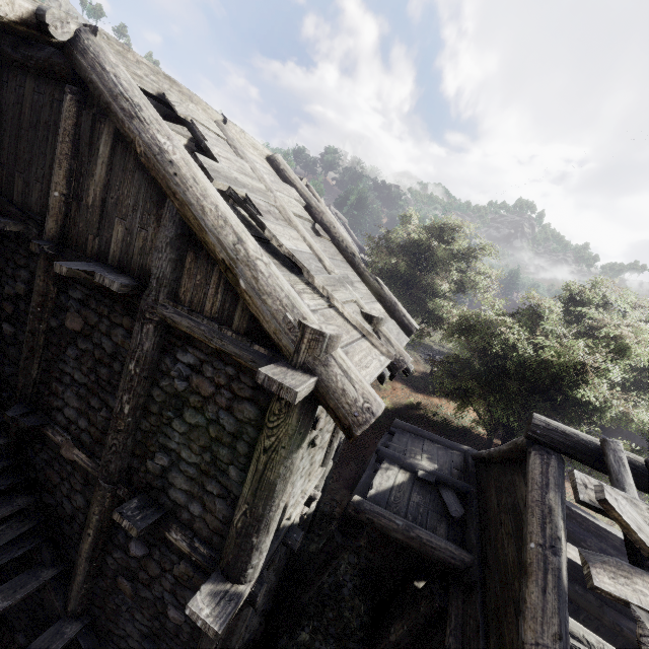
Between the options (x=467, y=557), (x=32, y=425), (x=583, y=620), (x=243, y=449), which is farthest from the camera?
(x=583, y=620)

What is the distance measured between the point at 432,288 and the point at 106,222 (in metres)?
14.7

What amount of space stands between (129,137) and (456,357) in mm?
13952

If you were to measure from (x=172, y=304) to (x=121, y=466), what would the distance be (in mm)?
2636

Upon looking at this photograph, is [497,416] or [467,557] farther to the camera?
[497,416]

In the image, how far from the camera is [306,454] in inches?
199

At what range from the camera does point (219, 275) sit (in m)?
4.17

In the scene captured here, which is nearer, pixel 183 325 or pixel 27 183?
pixel 183 325

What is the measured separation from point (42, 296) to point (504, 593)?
8.21 meters

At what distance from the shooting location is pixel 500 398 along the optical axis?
11.1m

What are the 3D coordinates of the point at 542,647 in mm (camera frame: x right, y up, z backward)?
(2189, -3250, -3266)

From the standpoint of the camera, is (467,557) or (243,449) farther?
(467,557)

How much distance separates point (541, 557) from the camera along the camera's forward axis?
3.86 metres

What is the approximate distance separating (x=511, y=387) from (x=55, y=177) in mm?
12411

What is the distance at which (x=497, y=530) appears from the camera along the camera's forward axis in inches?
217

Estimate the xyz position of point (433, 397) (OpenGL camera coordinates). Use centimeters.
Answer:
(628, -418, -1869)

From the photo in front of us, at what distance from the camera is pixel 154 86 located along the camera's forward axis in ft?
18.0

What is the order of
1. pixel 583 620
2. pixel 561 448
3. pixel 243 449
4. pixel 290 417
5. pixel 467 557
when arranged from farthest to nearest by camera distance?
pixel 583 620, pixel 467 557, pixel 561 448, pixel 243 449, pixel 290 417

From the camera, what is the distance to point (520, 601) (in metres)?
3.72

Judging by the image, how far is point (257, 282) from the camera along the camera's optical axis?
12.5ft

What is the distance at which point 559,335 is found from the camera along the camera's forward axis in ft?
39.9

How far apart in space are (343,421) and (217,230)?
2692mm

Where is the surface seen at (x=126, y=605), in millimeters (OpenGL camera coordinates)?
(-3083, -4377, -5047)
